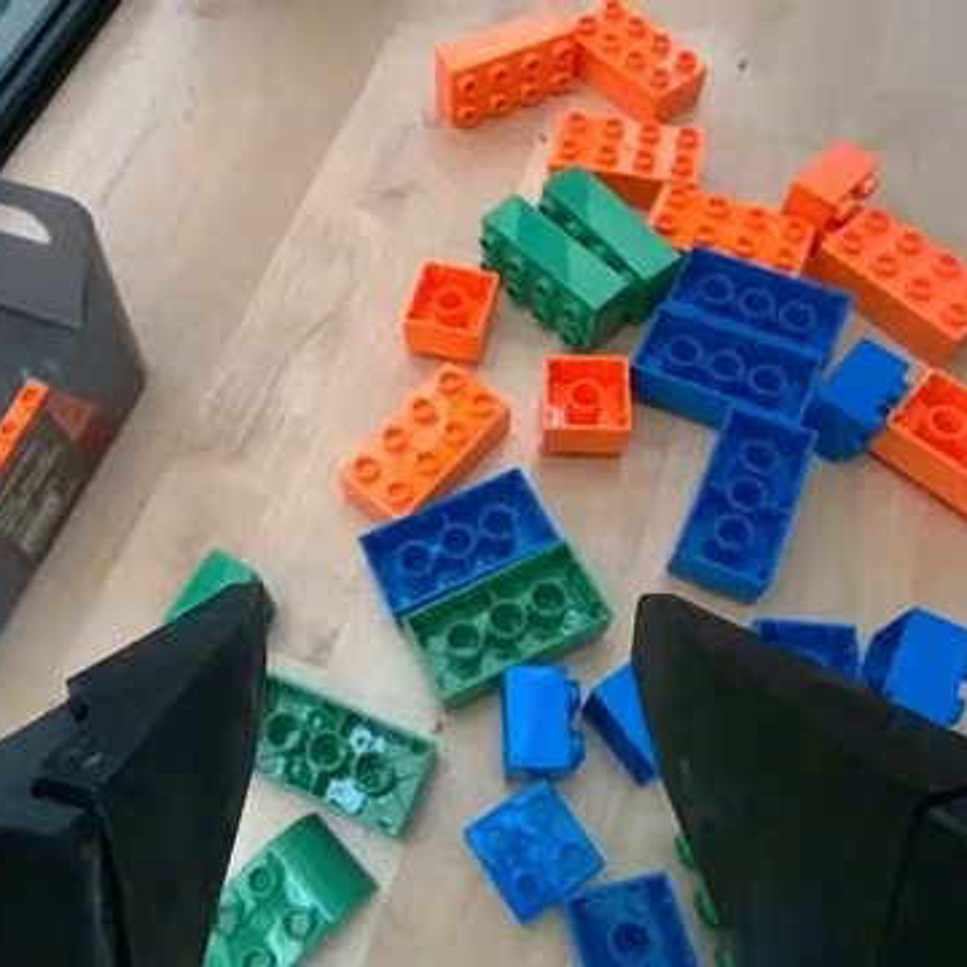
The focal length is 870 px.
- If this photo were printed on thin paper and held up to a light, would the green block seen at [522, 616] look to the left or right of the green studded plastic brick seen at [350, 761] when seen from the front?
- Right.
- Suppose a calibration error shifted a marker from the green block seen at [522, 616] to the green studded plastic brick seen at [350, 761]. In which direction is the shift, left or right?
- Left.
